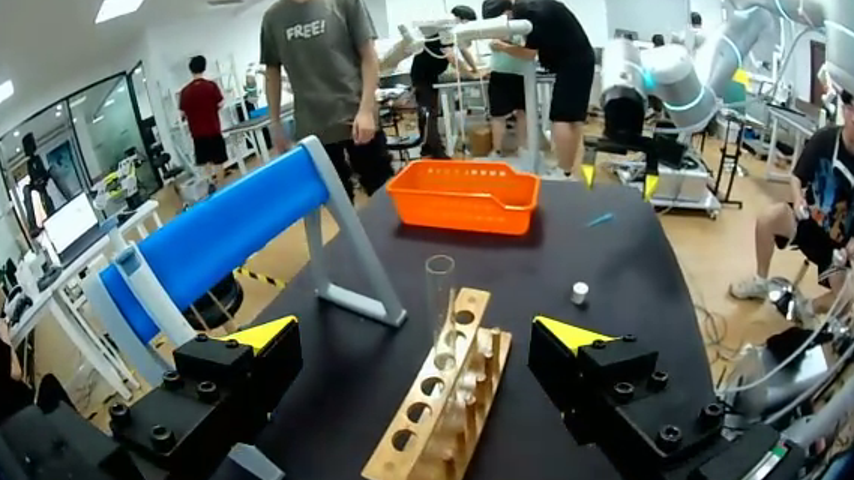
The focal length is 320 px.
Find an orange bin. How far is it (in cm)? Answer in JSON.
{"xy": [436, 194], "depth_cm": 59.5}
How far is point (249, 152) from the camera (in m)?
4.585
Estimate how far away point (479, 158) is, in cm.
279.1
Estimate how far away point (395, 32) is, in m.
5.101
